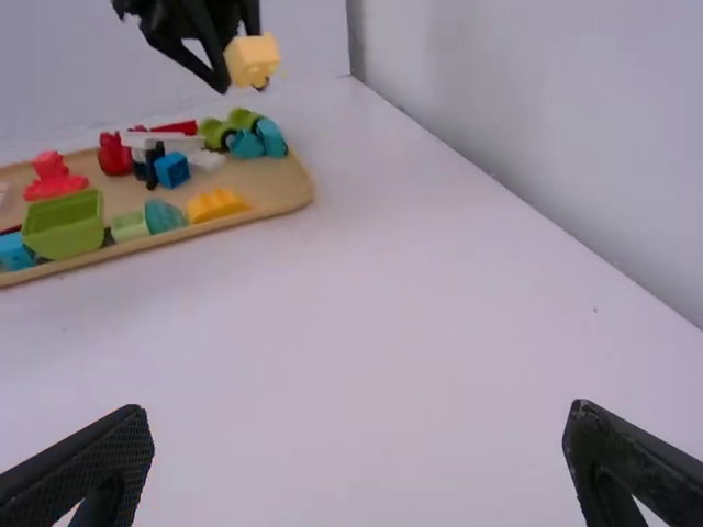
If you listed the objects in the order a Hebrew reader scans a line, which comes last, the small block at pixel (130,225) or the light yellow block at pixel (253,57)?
the small block

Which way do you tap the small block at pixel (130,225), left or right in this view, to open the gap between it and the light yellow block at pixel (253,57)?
left

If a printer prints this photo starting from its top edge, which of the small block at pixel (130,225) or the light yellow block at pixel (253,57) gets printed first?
the light yellow block

